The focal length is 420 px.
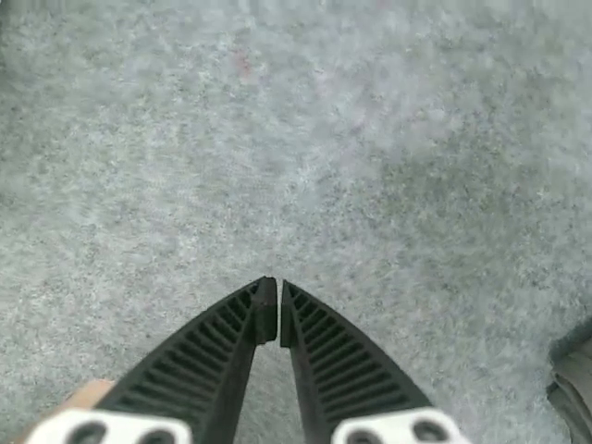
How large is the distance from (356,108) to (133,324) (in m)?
0.169

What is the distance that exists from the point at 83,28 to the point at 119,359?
174mm

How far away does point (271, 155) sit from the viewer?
0.735ft

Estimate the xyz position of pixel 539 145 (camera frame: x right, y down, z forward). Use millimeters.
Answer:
(131, -43, 235)

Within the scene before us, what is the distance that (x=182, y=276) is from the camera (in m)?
0.229

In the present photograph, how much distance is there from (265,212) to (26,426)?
0.181 meters

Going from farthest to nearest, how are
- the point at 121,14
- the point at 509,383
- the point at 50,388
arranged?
the point at 509,383, the point at 50,388, the point at 121,14

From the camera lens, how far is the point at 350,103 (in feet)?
0.730

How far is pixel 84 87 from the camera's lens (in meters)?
0.210

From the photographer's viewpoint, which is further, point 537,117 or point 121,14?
point 537,117

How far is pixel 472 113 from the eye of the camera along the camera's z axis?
0.749ft

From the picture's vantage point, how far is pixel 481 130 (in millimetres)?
230

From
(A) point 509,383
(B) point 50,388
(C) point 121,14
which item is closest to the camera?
(C) point 121,14

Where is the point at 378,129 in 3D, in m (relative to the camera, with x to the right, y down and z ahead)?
(0.040, -0.051, 0.226)

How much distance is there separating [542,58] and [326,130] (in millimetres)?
125

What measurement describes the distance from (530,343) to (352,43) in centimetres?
20.5

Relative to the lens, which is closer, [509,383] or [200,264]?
[200,264]

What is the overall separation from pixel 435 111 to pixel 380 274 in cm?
9.5

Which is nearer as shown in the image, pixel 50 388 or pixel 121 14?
pixel 121 14

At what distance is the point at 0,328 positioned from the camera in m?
0.224

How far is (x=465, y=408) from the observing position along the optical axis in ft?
0.847

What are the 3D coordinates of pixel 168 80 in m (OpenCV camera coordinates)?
(-0.069, -0.072, 0.213)

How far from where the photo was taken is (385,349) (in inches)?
9.64
